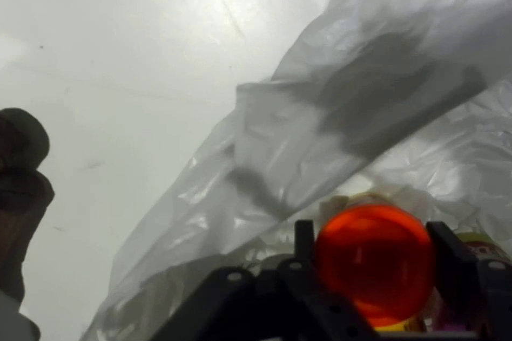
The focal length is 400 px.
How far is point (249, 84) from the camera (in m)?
0.195
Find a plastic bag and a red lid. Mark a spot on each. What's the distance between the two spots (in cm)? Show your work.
Plastic bag: at (397, 55), depth: about 17.6 cm
Red lid: at (375, 251), depth: about 15.8 cm
Offset in the image plane: about 8.5 cm
Depth offset = 17.6 - 15.8 = 1.8 cm
Distance = sqrt(offset in the image plane^2 + depth offset^2) = sqrt(8.5^2 + 1.8^2) = 8.7 cm
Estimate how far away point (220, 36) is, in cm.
18.9
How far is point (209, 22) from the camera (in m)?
0.187
